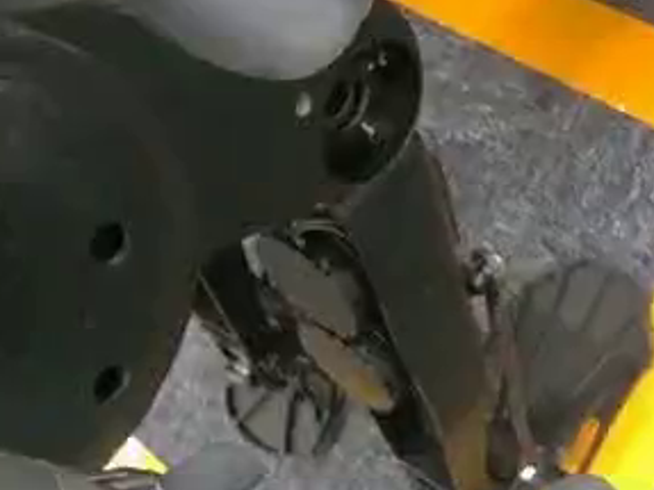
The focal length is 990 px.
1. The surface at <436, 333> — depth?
45.6 cm
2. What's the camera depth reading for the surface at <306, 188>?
33.1 cm
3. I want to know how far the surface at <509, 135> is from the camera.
79.7 cm
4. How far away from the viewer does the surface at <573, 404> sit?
70.6 cm
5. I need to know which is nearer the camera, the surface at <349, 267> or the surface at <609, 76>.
The surface at <349, 267>
